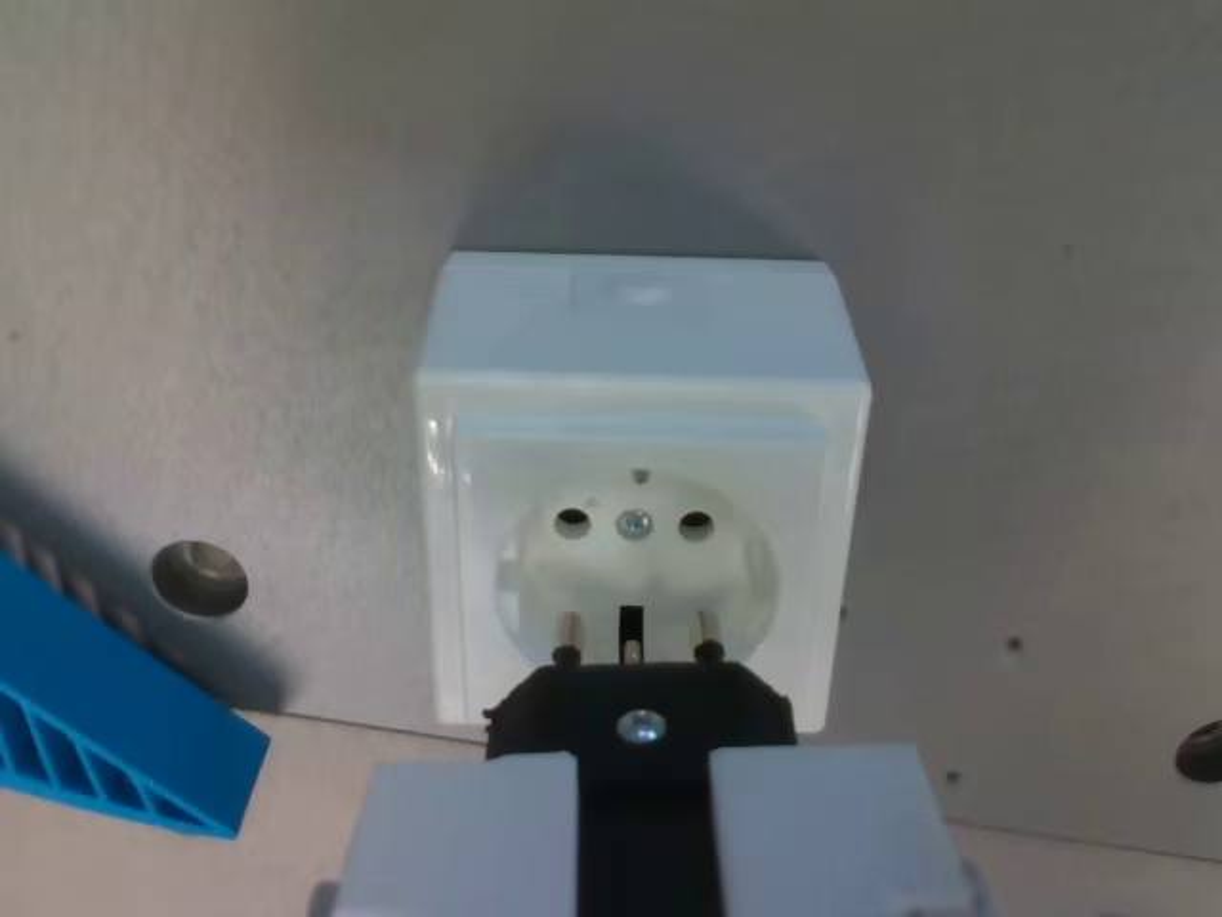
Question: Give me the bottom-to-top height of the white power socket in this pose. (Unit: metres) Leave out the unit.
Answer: 0.048

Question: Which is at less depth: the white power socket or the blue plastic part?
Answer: white power socket

